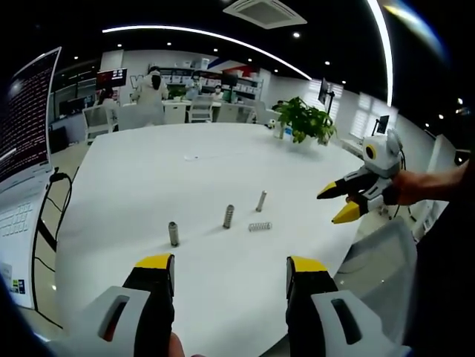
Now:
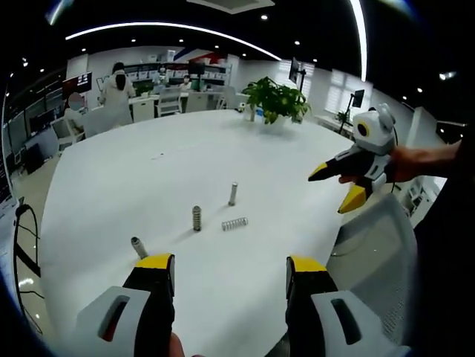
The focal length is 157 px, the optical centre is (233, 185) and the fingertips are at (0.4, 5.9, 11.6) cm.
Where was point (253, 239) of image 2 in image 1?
[274, 243]
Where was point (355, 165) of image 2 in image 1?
[362, 186]
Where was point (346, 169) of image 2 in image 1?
[352, 190]
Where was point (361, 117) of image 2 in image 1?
[369, 141]
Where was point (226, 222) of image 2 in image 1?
[253, 224]
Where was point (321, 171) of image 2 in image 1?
[330, 190]
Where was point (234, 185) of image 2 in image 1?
[264, 193]
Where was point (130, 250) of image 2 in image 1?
[158, 236]
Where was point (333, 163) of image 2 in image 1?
[342, 183]
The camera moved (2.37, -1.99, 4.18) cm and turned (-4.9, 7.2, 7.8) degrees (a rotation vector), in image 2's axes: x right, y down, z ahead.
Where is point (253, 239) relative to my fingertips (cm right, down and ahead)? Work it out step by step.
Same point in image 1: (274, 243)
Lens distortion: too large to triangulate
Depth ≈ 28.8 cm
Right of the camera ≈ 3.8 cm
Down from the camera ≈ 10.4 cm
Offset = (right, down, depth) - fingertips = (3.8, 10.4, 28.8) - (0.4, 5.9, 11.6) = (3.4, 4.5, 17.2) cm
If I closed now, would that point be between the fingertips? no
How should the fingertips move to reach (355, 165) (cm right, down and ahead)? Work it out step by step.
Same point in image 1: (362, 186)
Lens distortion: too large to triangulate
Depth ≈ 22.7 cm
Right of the camera ≈ 22.8 cm
Down from the camera ≈ -3.8 cm
Offset = (right, down, depth) - fingertips = (22.8, -3.8, 22.7) - (0.4, 5.9, 11.6) = (22.4, -9.7, 11.1) cm
If I closed now, would that point be between the fingertips? no
